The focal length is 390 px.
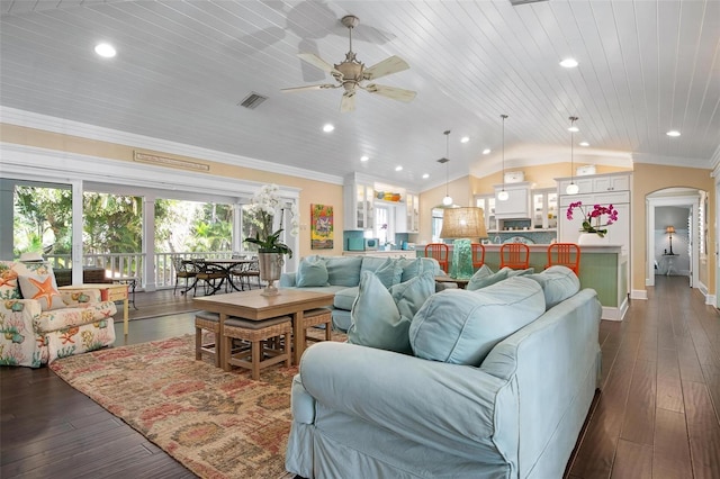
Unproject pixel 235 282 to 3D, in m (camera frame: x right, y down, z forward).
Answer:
(-3.08, 1.07, 9.70)

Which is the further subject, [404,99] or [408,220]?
[408,220]

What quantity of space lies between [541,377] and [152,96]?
539 centimetres

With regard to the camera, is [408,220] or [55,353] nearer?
[55,353]

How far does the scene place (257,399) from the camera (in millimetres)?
2584

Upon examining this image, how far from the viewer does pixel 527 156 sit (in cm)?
992

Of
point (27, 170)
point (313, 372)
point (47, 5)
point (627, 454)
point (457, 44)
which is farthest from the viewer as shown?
point (27, 170)

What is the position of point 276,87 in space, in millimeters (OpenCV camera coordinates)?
(-1129, -2053, 5277)

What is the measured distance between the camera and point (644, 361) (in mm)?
3488

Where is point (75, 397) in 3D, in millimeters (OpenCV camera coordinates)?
(-1923, 1070, 2652)

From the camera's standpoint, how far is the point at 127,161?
18.8 feet

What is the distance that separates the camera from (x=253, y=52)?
14.6 feet

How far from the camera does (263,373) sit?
3.08 m

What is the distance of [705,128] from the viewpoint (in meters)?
5.25

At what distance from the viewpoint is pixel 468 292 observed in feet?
4.81

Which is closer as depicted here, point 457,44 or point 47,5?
point 47,5

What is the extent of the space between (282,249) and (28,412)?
6.57ft

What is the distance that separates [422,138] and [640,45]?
475cm

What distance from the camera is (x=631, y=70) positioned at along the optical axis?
3.87 metres

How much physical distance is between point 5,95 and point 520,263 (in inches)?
272

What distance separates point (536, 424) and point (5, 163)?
6.06m

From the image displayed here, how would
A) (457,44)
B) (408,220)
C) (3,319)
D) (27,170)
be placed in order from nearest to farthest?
1. (3,319)
2. (457,44)
3. (27,170)
4. (408,220)

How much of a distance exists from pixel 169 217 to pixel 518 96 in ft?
27.4
